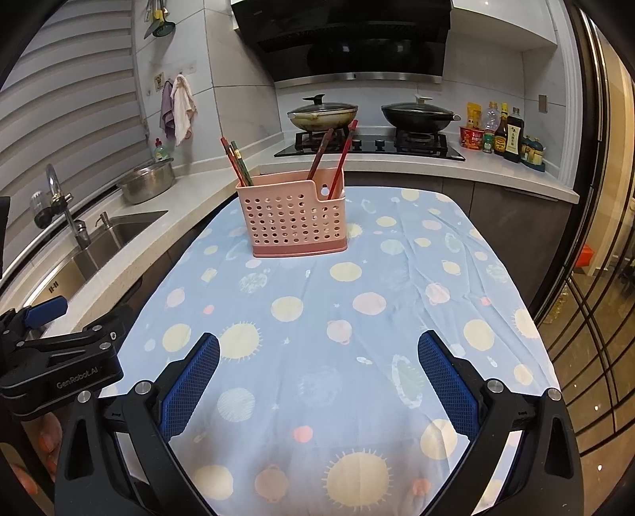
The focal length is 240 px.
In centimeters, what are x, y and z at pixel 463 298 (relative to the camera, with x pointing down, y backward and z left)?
(5.0, -33.4, -22.4)

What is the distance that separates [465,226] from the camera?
49.4 centimetres

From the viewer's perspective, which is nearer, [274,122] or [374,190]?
[374,190]

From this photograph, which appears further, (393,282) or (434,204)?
(434,204)

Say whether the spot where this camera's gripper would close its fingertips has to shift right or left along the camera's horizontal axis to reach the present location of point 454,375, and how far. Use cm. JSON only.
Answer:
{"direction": "right", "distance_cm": 4.9}

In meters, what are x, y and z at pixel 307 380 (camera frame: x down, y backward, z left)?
(0.132, -0.265, 0.013)

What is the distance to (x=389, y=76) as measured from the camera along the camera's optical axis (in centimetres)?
91.4

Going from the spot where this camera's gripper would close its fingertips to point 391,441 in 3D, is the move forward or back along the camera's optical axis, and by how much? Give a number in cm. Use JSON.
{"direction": "forward", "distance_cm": 6.5}

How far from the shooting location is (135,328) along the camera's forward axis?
34.1cm

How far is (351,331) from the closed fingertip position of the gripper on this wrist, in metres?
0.197

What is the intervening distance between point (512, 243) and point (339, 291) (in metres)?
0.851

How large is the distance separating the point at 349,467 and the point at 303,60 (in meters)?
1.416

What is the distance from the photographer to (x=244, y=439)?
8.16 inches

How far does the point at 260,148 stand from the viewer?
107.7cm

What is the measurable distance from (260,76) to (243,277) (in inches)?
44.97

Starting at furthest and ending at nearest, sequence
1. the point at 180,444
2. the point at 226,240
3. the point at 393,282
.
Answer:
the point at 226,240 > the point at 393,282 > the point at 180,444

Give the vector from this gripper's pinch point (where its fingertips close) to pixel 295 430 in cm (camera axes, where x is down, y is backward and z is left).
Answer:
(13.6, -8.7, 2.6)

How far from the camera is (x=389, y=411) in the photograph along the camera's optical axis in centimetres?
22.3

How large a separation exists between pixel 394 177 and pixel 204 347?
81.0cm

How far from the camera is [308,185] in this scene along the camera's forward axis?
0.378 m

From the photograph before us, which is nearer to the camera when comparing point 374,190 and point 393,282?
point 393,282

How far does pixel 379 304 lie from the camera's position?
1.135 feet

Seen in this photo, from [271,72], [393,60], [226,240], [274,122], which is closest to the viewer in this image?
[226,240]

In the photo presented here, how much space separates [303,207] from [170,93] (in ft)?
2.923

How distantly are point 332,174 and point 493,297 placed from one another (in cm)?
35.2

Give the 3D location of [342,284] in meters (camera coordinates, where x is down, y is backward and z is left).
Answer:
(0.028, -0.387, -0.037)

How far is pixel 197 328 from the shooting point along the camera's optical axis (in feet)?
1.103
